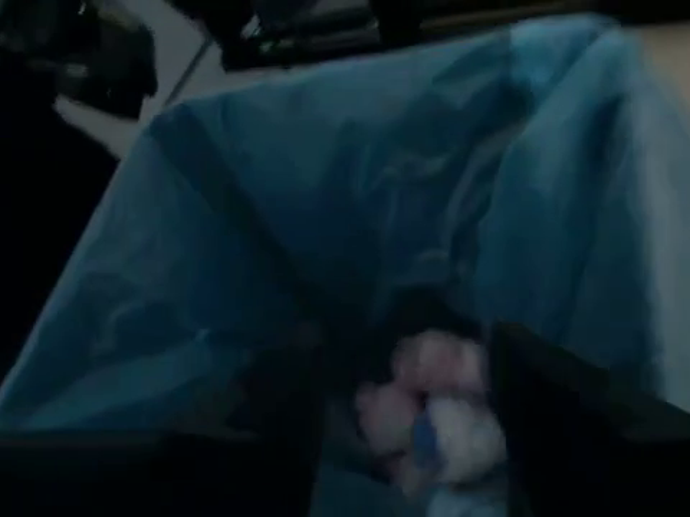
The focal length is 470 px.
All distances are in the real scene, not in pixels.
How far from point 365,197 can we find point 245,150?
0.058m

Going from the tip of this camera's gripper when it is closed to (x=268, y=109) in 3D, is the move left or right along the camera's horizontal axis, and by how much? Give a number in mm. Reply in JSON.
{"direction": "left", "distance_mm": 46}

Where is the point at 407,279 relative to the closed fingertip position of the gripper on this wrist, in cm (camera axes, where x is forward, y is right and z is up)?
(12.3, 1.7, 0.9)

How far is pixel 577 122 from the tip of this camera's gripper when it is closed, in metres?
0.078

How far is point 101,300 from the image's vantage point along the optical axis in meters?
0.199

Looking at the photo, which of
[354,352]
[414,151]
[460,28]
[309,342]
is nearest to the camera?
[309,342]

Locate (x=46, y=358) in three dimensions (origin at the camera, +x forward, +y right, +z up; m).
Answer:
(0.181, -0.114, -0.038)

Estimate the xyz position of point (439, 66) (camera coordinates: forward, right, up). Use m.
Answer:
(0.152, 0.031, 0.063)

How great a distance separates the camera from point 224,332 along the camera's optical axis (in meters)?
0.241

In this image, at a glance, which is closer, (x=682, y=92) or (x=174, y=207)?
(x=174, y=207)

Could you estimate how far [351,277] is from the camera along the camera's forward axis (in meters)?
0.246

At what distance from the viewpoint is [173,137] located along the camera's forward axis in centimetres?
21.3

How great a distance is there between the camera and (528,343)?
0.086 m

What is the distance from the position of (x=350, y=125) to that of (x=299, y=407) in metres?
0.128

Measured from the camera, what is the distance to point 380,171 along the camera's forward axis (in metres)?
0.191

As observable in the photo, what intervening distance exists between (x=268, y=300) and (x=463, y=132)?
0.139m

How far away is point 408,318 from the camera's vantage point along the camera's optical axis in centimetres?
25.1

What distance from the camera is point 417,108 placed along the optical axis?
0.540 feet

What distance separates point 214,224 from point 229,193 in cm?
1.8

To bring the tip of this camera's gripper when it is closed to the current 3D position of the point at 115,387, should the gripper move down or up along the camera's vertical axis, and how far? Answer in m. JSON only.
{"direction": "down", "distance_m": 0.035}

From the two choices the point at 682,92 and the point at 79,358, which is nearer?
the point at 79,358

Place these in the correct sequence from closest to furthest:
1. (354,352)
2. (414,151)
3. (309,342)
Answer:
(309,342)
(414,151)
(354,352)

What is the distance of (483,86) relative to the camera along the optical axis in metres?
0.150

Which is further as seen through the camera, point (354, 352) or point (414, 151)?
point (354, 352)

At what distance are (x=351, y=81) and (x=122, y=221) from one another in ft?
0.376

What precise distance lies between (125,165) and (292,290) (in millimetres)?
106

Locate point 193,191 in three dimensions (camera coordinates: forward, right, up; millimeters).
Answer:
(228, -73, 32)
